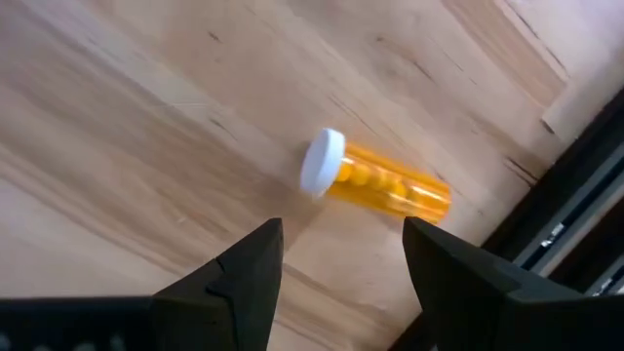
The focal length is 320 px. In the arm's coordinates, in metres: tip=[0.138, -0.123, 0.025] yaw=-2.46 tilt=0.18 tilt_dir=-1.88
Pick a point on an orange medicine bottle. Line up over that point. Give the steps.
Orange medicine bottle: pixel (384, 187)
Spot straight below the gripper: (334, 203)
Error right in the image: about 0.021 m
Error up in the image: about 0.006 m
Image right, in the arm's axes = (cos(yaw), sin(yaw)) = (cos(-2.46), sin(-2.46)) = (-0.777, -0.630)
Image up, in the arm's axes = (-sin(yaw), cos(yaw)) = (0.630, -0.777)
Move = error right * image right + error up * image up = 0.021 * (-0.777, -0.630) + 0.006 * (0.630, -0.777) = (-0.013, -0.018) m
New position = tip + move = (0.138, -0.123) + (-0.013, -0.018) = (0.125, -0.141) m
Length of the move = sqrt((-0.013)^2 + (-0.018)^2) = 0.022 m
Lined up before the move (within 0.02 m)? 0.022 >= 0.02, so no
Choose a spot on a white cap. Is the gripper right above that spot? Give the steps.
White cap: pixel (322, 160)
Spot straight below the gripper: (334, 203)
Error right in the image: about -0.007 m
Error up in the image: about 0.021 m
Image right, in the arm's axes = (cos(yaw), sin(yaw)) = (cos(-2.46), sin(-2.46)) = (-0.777, -0.630)
Image up, in the arm's axes = (-sin(yaw), cos(yaw)) = (0.630, -0.777)
Move = error right * image right + error up * image up = -0.007 * (-0.777, -0.630) + 0.021 * (0.630, -0.777) = (0.019, -0.012) m
New position = tip + move = (0.138, -0.123) + (0.019, -0.012) = (0.157, -0.135) m
Length of the move = sqrt(0.019^2 + (-0.012)^2) = 0.022 m
Lined up (within 0.02 m)? 0.022 >= 0.02, so no
